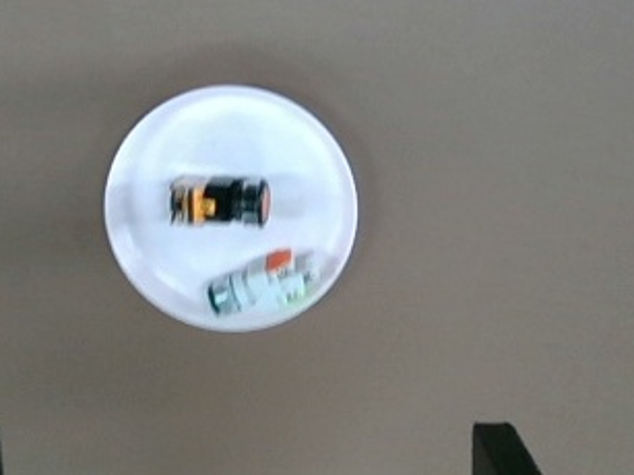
- the switch located at x=219, y=199 depth (from camera) (cm): 56.9
- depth at the pink plate located at x=151, y=250 (cm): 60.4
- depth of point x=174, y=325 (cm): 63.1
- point x=601, y=188 z distance from camera (cm): 59.9
- point x=19, y=442 → point x=601, y=188 length (cm): 50.1
- point x=626, y=141 depth from viewpoint (cm): 58.8
